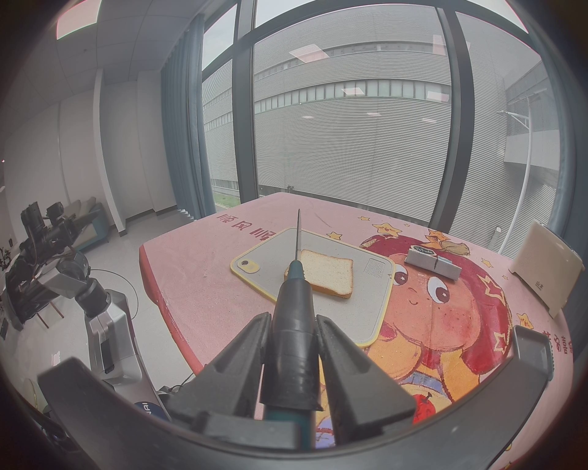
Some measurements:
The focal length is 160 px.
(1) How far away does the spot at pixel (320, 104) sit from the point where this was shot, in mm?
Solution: 809 mm
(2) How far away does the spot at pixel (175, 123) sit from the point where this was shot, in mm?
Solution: 1457 mm
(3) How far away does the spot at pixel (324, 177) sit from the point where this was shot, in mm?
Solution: 1020 mm
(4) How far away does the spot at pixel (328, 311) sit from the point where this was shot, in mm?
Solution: 193 mm
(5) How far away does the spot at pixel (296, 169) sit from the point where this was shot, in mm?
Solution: 1132 mm
